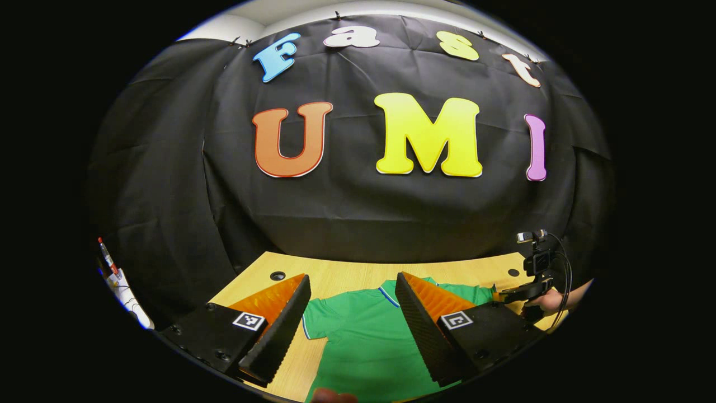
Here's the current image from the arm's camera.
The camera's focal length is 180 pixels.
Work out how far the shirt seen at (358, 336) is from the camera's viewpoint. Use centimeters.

29.2 cm

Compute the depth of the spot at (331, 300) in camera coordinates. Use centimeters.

41.5 cm

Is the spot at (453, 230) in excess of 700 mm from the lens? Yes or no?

no

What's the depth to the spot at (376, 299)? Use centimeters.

41.8 cm

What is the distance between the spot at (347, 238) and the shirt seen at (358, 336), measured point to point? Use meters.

0.369 m

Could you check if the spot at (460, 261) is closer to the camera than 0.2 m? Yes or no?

no

